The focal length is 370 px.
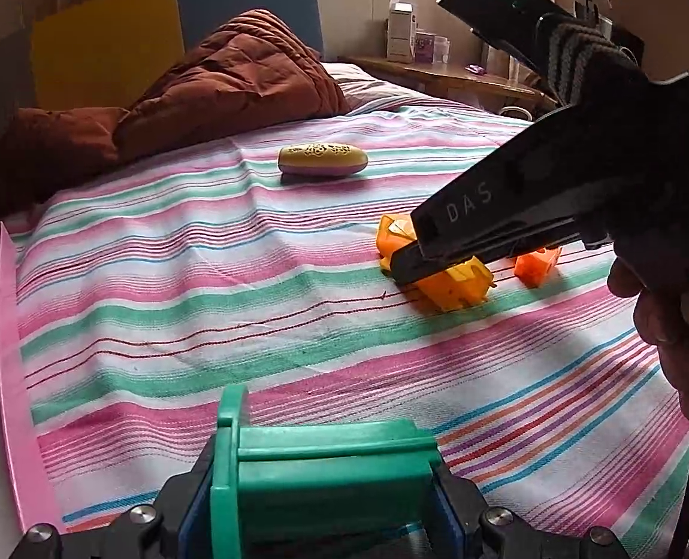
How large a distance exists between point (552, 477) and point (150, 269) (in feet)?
0.752

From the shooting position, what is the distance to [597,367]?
0.507 ft

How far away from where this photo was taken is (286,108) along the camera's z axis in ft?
1.414

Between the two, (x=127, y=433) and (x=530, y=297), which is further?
(x=530, y=297)

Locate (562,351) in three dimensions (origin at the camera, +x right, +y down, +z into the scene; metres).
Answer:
(0.112, 0.032, 0.163)

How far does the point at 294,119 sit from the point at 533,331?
0.397 m

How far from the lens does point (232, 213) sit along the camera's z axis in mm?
253

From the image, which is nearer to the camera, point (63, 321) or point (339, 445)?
point (339, 445)

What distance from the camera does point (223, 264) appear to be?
7.99 inches

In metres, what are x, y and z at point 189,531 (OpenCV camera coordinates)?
(-0.033, 0.053, 0.060)

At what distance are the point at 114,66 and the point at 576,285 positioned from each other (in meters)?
0.981

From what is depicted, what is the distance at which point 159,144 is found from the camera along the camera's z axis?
0.352 meters

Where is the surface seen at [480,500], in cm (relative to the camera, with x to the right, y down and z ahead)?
(3.6, 5.4, 7.6)

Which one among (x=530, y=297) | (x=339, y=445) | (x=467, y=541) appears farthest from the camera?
(x=530, y=297)

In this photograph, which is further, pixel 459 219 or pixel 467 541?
pixel 459 219

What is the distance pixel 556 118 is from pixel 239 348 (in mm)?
144

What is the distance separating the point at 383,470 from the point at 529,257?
6.59 inches

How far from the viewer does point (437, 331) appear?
0.556 ft

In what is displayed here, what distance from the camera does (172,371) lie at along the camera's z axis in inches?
5.52

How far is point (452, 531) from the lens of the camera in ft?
0.216

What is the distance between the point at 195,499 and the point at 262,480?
0.017m

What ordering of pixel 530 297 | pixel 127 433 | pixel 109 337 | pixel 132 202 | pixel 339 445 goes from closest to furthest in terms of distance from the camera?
pixel 339 445
pixel 127 433
pixel 109 337
pixel 530 297
pixel 132 202

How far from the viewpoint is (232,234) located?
0.752 feet
